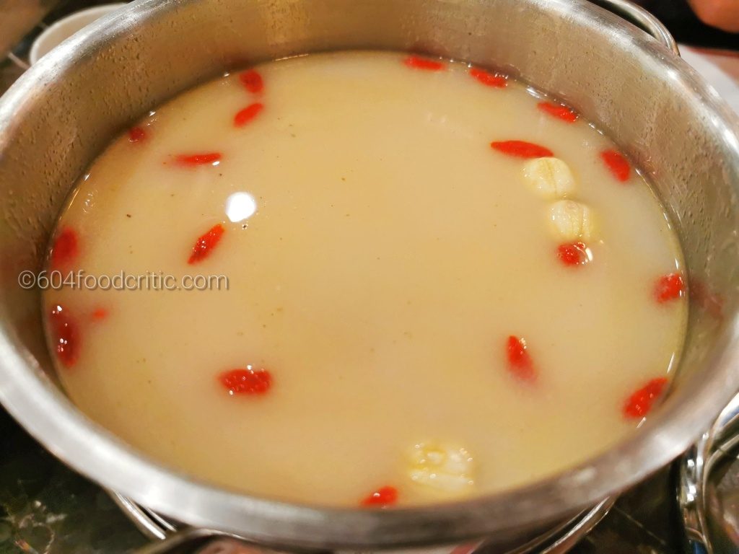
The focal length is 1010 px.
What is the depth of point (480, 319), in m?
0.247
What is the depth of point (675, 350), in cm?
24.7
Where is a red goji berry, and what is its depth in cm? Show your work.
Location: (521, 149)
Endpoints: (490, 145), (553, 154)
Size in pixels = sqrt((553 - 490)**2 + (154 - 145)**2) = 64 px
Actual size ~ 1.8 cm
Depth = focal length * actual size / size in pixels = 1010 * 1.8 / 64 = 28.4 cm
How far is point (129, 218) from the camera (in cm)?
26.4
